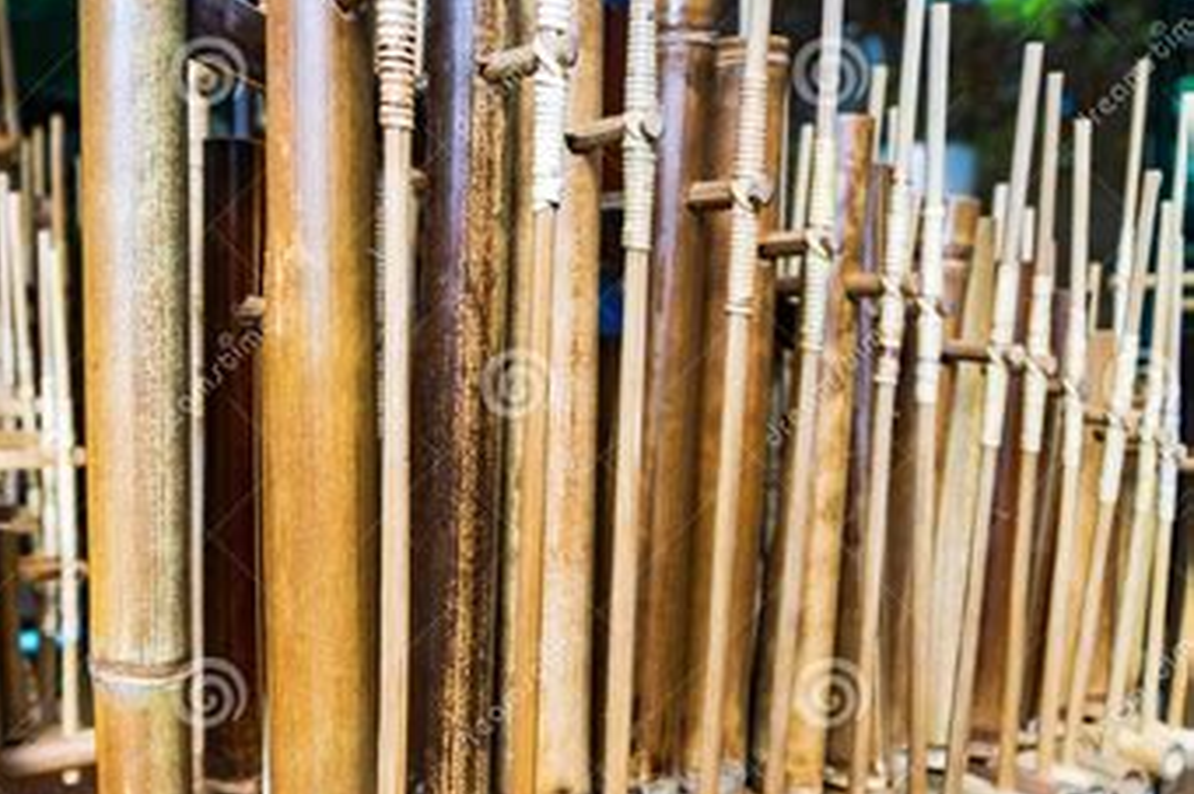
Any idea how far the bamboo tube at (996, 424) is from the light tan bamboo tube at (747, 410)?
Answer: About 0.155 m.
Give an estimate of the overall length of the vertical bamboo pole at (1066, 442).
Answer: About 0.322 m.
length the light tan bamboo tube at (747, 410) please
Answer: About 0.315 m.
